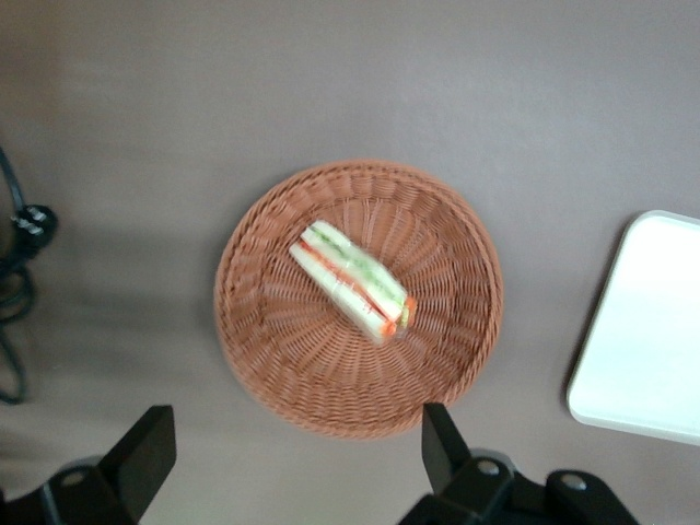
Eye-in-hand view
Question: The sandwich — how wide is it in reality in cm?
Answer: around 5.7 cm

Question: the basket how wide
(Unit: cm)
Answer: around 29.5 cm

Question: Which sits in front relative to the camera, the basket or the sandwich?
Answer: the sandwich

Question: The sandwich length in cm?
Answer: around 14.5 cm

